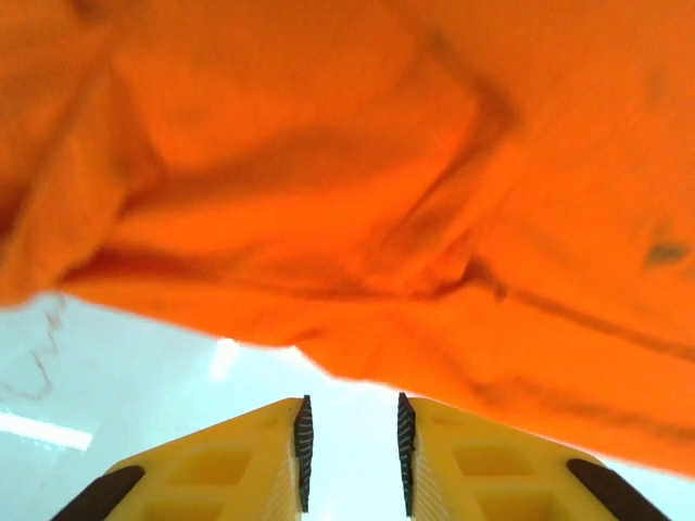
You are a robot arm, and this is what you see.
> what's the gap in depth from the surface at (286, 420) to the surface at (577, 157)
Give it in cm. Round it.
11 centimeters
> what's the gap in depth from the orange shirt at (359, 163) to the surface at (267, 372)
Give it in cm. Round it.
4 centimeters
> Say how far the surface at (148, 280) is from the surface at (169, 238). Give it in cm. Round it.
2 centimeters
> The surface at (205, 91) is how far from the camera in cm? Round it.
16 centimeters
> Can you tell how far the surface at (148, 280) is from the camera in cm? Round it.
18 centimeters
> Would you say the surface at (338, 135) lies more than 40 centimeters from where the camera is? Answer yes or no.
no
> Less than 10 centimeters from the camera: is that where the surface at (169, 238) is? Answer yes or no.
no
> Length of the straight line joining the surface at (267, 372) and the orange shirt at (359, 163) in cm? Round it.
11 centimeters
